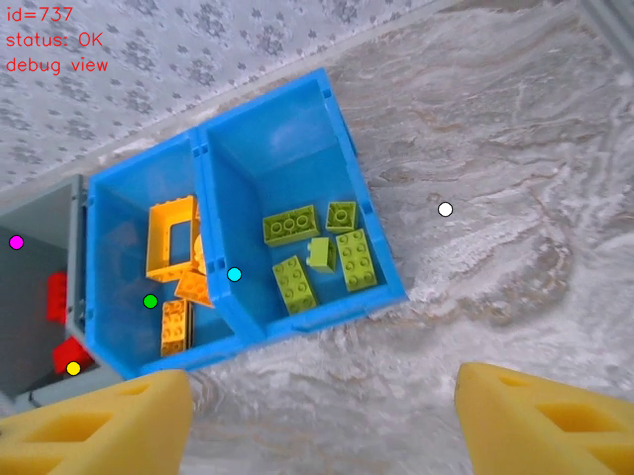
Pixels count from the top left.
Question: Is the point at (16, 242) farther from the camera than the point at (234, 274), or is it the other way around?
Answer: The point at (16, 242)

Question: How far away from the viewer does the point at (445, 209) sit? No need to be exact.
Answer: 420 mm

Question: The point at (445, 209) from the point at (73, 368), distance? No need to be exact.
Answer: 483 mm

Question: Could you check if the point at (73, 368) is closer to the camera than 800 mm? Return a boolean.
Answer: True

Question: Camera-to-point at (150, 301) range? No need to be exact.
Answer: 458 mm

